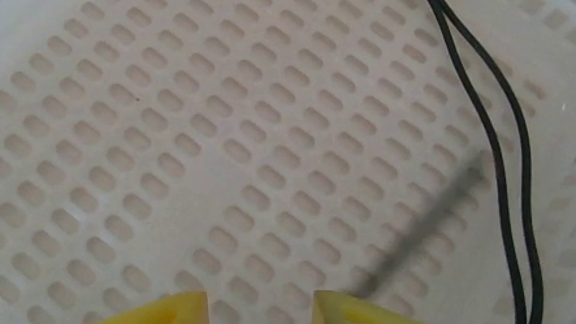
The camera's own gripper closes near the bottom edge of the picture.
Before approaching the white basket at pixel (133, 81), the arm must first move 47 millimeters to the left and 4 millimeters up.
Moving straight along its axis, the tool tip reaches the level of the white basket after 110 millimeters.
